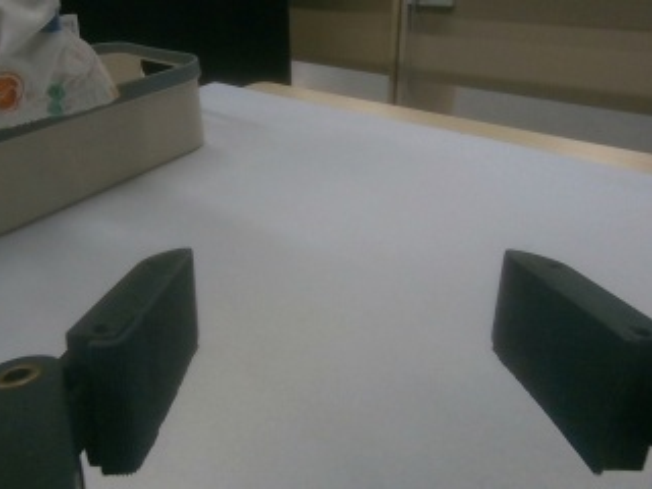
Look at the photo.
The camera is separated from the basket at column 47, row 133 by 342mm.
The estimated depth of point column 117, row 119 from the camera is 382mm.
Point column 33, row 186 lies at roughly 349mm from the camera.
The photo places point column 457, row 302 at a depth of 278mm.
Looking through the camera, point column 593, row 121 is about 1554mm away.
In this photo, of point column 49, row 337 and point column 593, row 33, the one closer to the camera is point column 49, row 337.
From where the picture was taken, point column 331, row 192 is about 394mm away.
The vector from point column 331, row 192 to the basket at column 47, row 133 has a length of 236mm.
